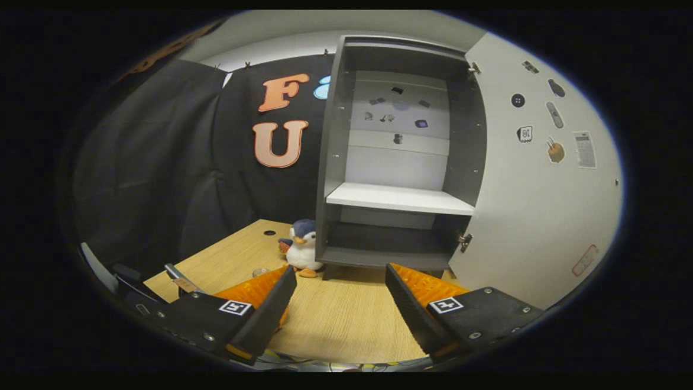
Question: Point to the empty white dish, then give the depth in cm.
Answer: no empty white dish in view

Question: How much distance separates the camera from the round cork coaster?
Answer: not visible

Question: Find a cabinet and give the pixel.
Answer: 398,197

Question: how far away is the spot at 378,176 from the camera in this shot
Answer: 73.3cm

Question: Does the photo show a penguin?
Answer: yes

